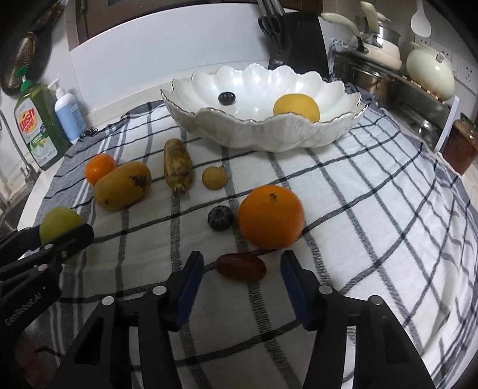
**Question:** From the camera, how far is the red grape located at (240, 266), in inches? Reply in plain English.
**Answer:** From the lens, the red grape located at (240, 266) is about 4.5 in away.

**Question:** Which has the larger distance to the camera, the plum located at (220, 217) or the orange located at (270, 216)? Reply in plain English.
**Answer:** Between the plum located at (220, 217) and the orange located at (270, 216), the greater distance from the camera belongs to the plum.

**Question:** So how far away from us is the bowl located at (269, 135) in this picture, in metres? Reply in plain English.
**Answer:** The bowl located at (269, 135) lies at roughly 0.148 m from the camera.

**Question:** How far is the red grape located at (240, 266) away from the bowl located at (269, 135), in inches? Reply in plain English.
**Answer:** The actual distance between the red grape located at (240, 266) and the bowl located at (269, 135) is close to 4.2 in.

